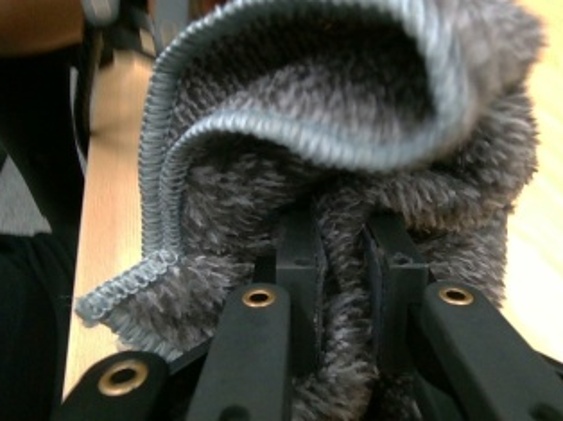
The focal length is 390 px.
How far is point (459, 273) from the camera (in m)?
0.10
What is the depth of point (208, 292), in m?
0.09
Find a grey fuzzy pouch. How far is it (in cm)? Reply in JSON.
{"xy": [337, 103], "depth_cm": 7.7}
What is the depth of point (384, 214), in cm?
9.4
